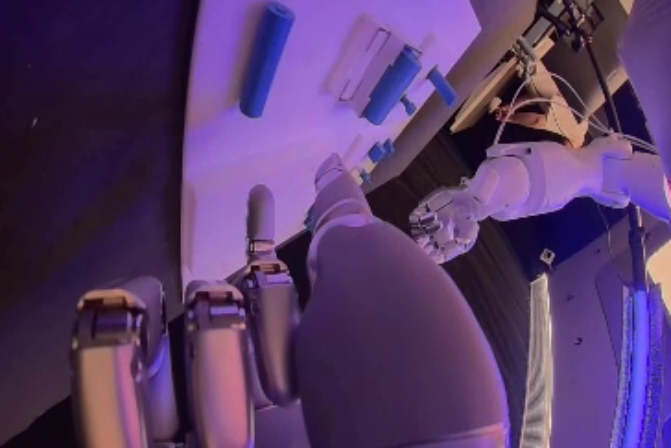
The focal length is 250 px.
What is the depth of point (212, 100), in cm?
11.5
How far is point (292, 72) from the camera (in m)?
0.138
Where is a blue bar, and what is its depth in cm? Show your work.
Location: (266, 59)
Endpoints: (244, 116), (281, 5)
Apparent span = sqrt((281 - 244)**2 + (116 - 5)**2) = 117 px
Actual span ~ 4.9 cm
Depth = focal length * actual span / apparent span = 250 * 4.9 / 117 = 10.5 cm
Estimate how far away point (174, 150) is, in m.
0.126
